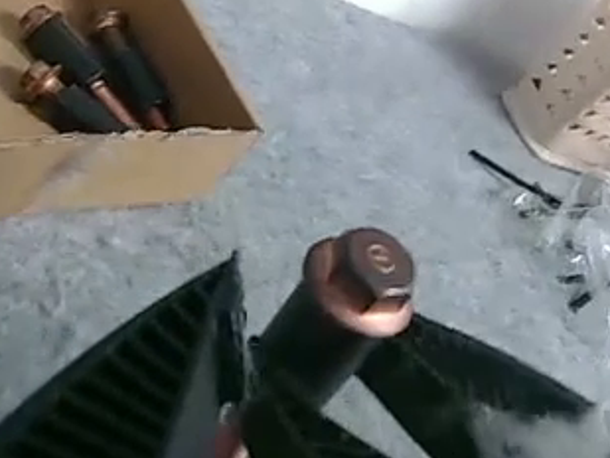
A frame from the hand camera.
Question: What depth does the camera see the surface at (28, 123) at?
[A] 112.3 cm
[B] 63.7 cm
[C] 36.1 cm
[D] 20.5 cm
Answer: C

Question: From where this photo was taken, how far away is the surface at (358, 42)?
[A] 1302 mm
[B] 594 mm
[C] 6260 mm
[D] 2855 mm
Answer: B

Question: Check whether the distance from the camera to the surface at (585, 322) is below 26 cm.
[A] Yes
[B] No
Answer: B

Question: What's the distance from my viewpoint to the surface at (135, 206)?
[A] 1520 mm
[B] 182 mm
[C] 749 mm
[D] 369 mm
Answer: D

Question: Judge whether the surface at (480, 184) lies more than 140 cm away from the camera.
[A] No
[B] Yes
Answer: A

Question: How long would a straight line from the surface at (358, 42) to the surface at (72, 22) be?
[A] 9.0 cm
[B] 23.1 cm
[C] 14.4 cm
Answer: B

